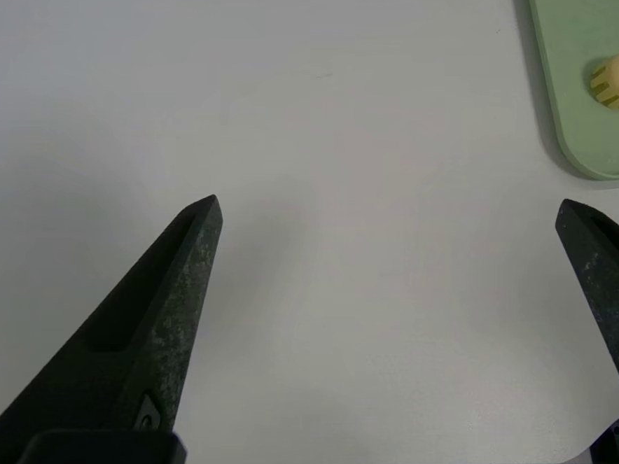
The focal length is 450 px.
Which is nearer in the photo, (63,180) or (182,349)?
(182,349)

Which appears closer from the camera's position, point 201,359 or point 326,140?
point 201,359

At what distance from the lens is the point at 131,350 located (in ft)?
0.25

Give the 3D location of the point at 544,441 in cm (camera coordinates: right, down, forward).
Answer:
(13.9, 12.5, 25.4)

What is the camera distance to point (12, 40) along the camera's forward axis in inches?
12.45

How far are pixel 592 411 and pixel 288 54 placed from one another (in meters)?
0.30

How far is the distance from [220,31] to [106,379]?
0.949 ft

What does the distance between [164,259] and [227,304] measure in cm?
18.4

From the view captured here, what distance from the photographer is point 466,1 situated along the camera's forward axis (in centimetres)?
30.7

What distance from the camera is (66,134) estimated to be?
302 mm

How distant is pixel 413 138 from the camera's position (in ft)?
0.95

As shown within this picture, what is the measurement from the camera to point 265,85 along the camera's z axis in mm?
302

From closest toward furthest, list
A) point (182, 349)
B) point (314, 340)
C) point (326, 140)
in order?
point (182, 349)
point (314, 340)
point (326, 140)

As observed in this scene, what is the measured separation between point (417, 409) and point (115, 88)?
0.913ft

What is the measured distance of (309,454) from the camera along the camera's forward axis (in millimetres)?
260

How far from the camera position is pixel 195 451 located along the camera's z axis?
0.864ft

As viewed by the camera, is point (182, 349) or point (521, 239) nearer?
point (182, 349)

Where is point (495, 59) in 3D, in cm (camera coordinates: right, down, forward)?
(12.8, -11.9, 29.8)

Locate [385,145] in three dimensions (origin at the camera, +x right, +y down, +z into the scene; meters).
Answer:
(0.050, -0.056, 0.291)

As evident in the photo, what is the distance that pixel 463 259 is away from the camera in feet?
0.90

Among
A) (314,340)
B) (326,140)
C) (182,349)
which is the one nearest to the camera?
(182,349)

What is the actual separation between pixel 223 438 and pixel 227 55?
0.789 feet

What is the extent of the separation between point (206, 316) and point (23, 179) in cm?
14.5
